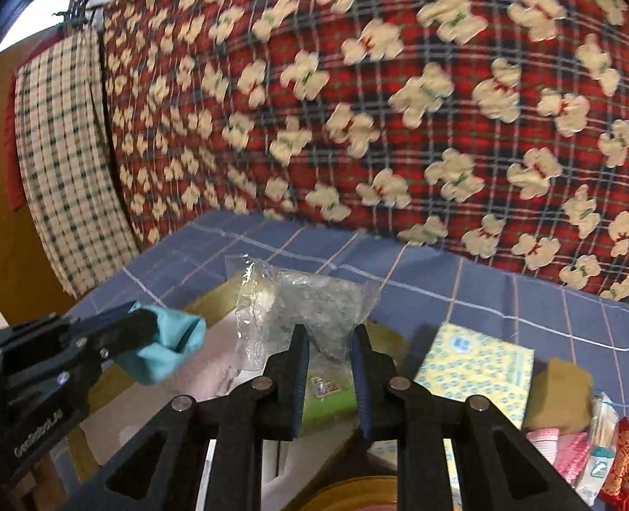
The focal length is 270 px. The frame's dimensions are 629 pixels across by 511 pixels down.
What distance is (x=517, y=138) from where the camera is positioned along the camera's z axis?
21.8 cm

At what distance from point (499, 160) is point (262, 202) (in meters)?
0.418

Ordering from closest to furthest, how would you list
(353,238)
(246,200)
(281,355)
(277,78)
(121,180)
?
1. (281,355)
2. (277,78)
3. (353,238)
4. (246,200)
5. (121,180)

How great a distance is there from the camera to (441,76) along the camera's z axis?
0.222 meters

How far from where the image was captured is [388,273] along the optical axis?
0.340 meters

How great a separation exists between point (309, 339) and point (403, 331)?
7.04 inches

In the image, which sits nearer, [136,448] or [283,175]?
[136,448]

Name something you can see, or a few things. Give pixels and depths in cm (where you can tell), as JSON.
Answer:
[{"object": "teal cloth", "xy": [170, 351], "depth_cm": 12.0}, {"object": "yellow tissue pack", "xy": [475, 368], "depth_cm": 15.3}, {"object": "brown block", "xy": [561, 394]}, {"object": "crinkled clear plastic bag", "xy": [307, 304]}, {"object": "green packet", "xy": [329, 394], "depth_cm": 17.5}, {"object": "red pouch", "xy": [621, 463]}]

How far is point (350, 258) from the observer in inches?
14.83

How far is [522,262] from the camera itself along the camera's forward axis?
0.303m

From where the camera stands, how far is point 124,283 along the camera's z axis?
0.377 m

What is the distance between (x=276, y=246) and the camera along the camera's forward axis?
1.401 ft

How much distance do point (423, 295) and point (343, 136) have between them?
0.763 ft

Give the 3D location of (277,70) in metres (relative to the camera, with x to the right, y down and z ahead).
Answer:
(-0.056, -0.267, 0.310)

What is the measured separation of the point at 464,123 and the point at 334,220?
25.5cm

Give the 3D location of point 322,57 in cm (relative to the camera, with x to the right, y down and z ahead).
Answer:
(0.7, -25.7, 27.2)

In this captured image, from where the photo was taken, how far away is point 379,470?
0.129 meters

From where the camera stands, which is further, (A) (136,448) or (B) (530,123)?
(B) (530,123)
